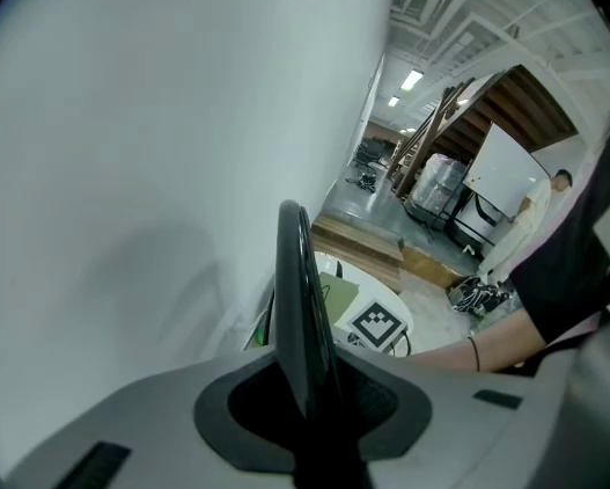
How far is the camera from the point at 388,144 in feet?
16.630

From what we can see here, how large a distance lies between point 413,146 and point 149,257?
16.921 ft

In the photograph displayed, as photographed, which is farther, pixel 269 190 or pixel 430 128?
pixel 430 128

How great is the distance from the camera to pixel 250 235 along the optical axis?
0.481 meters

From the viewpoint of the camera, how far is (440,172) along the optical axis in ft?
7.051

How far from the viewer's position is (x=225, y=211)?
32.4 cm

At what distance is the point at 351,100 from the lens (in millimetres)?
1133

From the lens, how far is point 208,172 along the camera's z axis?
24.1cm

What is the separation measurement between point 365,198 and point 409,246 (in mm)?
1156

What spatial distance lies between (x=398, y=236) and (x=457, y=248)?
4.219 ft

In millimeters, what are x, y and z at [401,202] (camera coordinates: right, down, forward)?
(1866, -847, 3137)

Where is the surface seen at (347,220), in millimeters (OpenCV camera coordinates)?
(493, -278, 1986)

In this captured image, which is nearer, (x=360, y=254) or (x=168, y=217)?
(x=168, y=217)

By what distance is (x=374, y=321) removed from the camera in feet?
0.723

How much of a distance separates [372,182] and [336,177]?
3.714ft

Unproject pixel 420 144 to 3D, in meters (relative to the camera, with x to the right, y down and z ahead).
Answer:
(2.212, -1.975, 2.791)

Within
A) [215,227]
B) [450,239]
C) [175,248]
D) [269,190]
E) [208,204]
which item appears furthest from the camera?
[450,239]

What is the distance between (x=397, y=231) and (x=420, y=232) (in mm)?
530

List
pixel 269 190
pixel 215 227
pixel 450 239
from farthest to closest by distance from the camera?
pixel 450 239 → pixel 269 190 → pixel 215 227

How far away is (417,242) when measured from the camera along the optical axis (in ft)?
6.330

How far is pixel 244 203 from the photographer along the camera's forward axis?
15.20 inches

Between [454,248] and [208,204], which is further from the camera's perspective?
[454,248]

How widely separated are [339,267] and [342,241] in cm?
96.1
